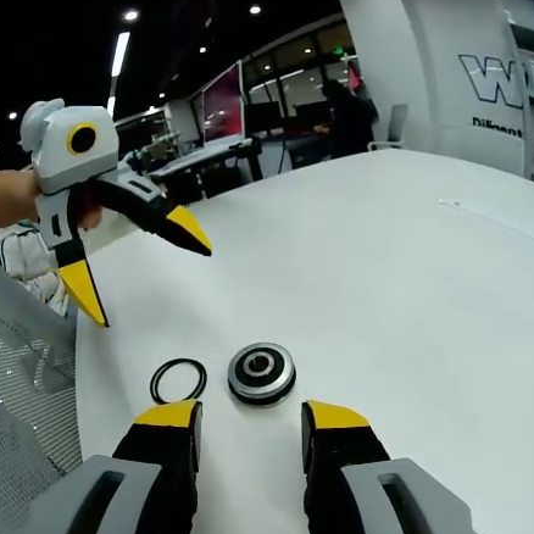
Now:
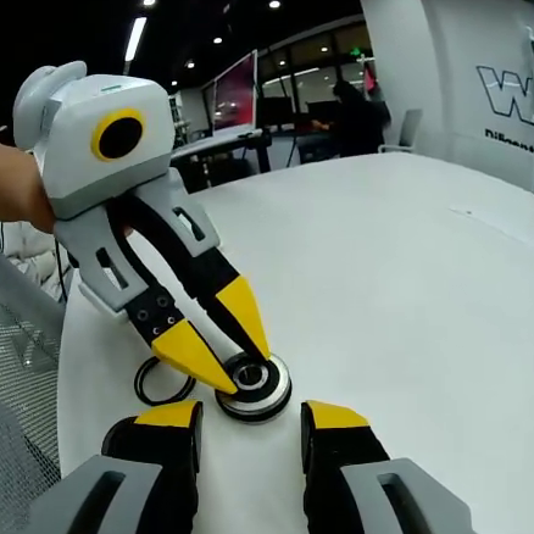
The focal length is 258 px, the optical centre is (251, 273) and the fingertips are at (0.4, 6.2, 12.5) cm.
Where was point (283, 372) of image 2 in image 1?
[287, 360]
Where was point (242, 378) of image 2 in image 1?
[251, 366]
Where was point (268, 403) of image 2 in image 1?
[274, 387]
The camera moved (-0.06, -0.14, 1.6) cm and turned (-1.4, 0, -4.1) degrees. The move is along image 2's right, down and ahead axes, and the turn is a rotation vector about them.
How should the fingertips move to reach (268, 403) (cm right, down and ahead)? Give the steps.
Match in image 1: (274, 387)
Lens distortion: too large to triangulate
Estimated depth ≈ 12.1 cm
Right of the camera ≈ 0.9 cm
Down from the camera ≈ 6.7 cm
From the fingertips = (right, down, depth) - fingertips = (0.9, 6.7, 12.1) - (0.4, 6.2, 12.5) = (0.5, 0.5, -0.4) cm
Between the fingers? yes
